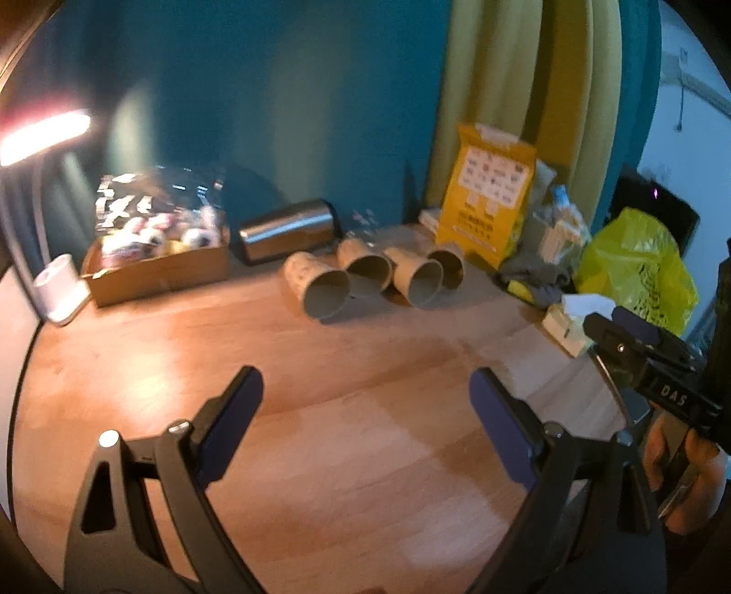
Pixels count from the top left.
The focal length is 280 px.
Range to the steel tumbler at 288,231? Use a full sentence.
The steel tumbler at 288,231 appears at a camera distance of 43.3 cm.
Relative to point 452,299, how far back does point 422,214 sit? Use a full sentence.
The depth of point 422,214 minus the depth of point 452,299 comes out to 19.8 cm.
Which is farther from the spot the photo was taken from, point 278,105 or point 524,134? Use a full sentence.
Of point 278,105 and point 524,134, the more distant from the viewpoint is point 524,134.
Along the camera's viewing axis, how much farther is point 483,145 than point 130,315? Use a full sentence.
Relative to the camera, point 483,145 is deeper than point 130,315 by 10.1 cm.
